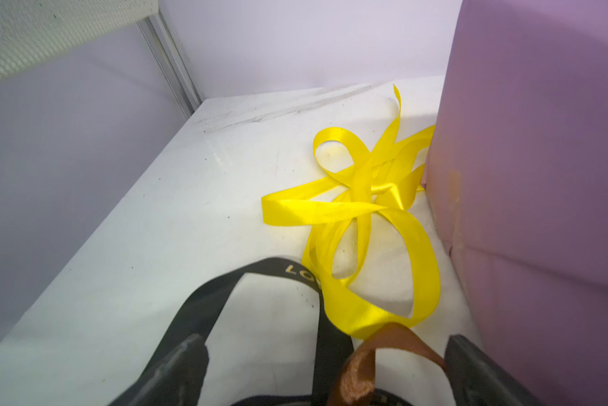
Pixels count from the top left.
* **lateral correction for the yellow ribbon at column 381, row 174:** Right.
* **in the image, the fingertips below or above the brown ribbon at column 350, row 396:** Above.
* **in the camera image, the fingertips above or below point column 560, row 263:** Below.
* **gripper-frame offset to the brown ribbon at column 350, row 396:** 1 cm right, then 4 cm down, then 0 cm forward.
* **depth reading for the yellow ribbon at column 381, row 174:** 23 cm.
